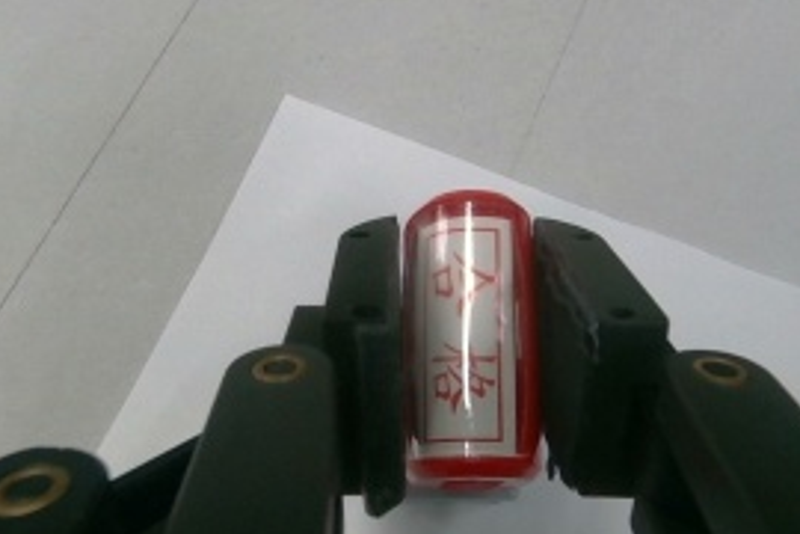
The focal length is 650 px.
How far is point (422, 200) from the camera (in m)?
0.149
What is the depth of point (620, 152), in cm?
15.6
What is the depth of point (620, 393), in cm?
8.4
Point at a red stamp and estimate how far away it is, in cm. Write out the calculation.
Location: (466, 342)
Edge pixels: (471, 191), (471, 488)
Span in pixels = 488 − 191 = 297 px
Physical span ≈ 4.8 cm
Distance from the camera = focal length × physical span ÷ span in pixels = 650 × 4.8 ÷ 297 = 10.5 cm
